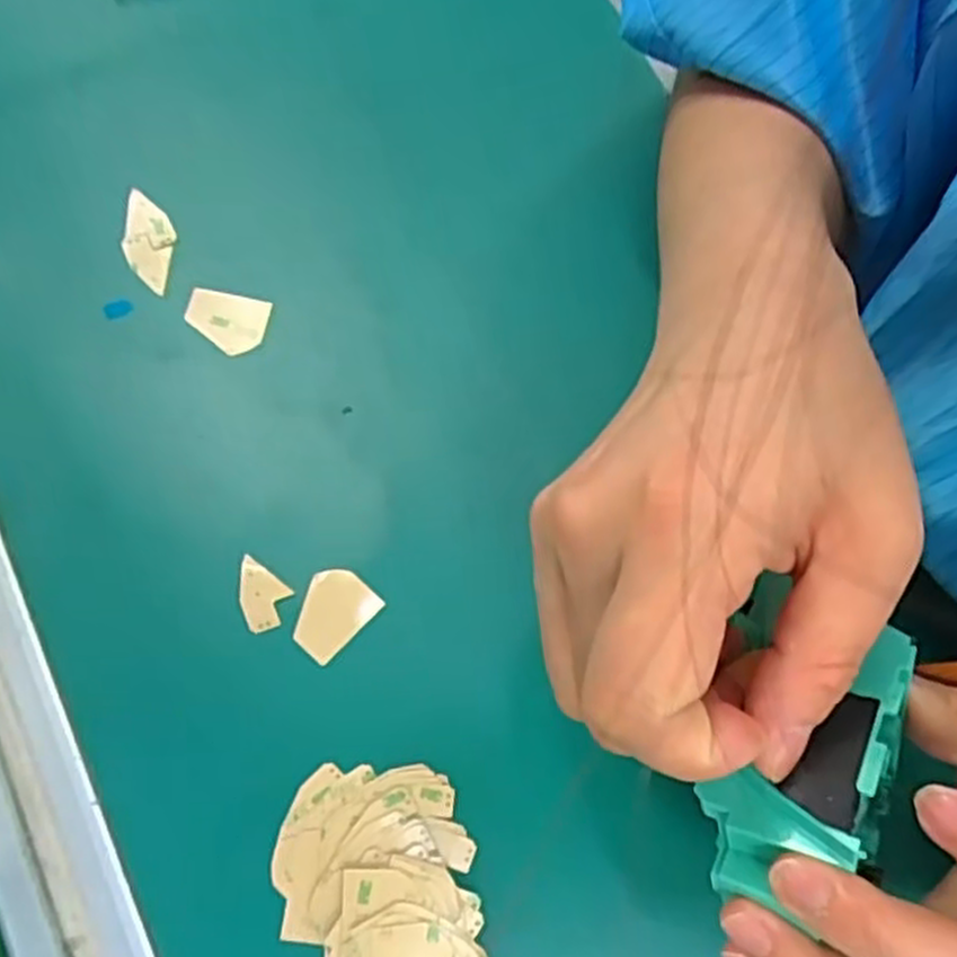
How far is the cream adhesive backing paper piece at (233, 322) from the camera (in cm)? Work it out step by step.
Endpoints: (184, 312), (267, 332)
Actual size: about 3.1 cm
Apparent size = sqrt((267 - 184)^2 + (332 - 312)^2) = 85 px
Focal length: about 890 px
Distance = focal length * actual size / apparent size = 890 * 3.1 / 85 = 32.5 cm
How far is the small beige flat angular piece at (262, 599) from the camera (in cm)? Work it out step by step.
Endpoints: (251, 556), (252, 633)
Actual size: about 2.6 cm
Apparent size = sqrt((252 - 251)^2 + (633 - 556)^2) = 77 px
Distance = focal length * actual size / apparent size = 890 * 2.6 / 77 = 30.1 cm
